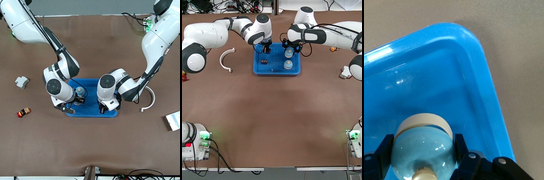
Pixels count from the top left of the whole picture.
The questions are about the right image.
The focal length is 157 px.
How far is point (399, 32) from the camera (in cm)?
17.3
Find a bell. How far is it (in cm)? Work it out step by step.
Pixel: (423, 145)
Opposite edges: (392, 146), (454, 146)
Size in the image = 454 - 392 = 62 px
Actual size ≈ 5.1 cm
Distance = focal length × actual size / size in the image = 157 × 5.1 / 62 = 12.9 cm
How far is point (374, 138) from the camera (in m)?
0.212
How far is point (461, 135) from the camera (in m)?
0.149
